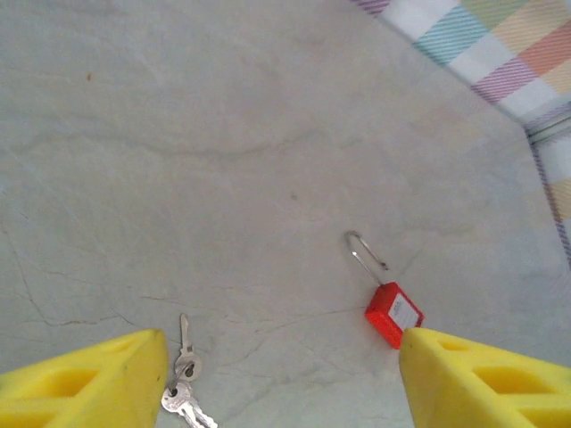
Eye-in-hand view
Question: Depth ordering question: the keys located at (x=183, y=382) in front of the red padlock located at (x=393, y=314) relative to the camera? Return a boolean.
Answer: True

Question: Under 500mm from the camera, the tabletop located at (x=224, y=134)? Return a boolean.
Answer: True

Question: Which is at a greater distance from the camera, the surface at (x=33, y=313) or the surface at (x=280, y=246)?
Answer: The surface at (x=280, y=246).

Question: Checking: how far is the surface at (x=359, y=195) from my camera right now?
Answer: About 361mm.

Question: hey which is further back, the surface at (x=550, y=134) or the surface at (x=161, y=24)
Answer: The surface at (x=550, y=134).

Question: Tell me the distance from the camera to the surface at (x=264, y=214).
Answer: About 286mm.

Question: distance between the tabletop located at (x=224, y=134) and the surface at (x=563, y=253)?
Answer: About 671mm.

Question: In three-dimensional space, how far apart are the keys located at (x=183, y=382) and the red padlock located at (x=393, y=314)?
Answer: About 181mm.

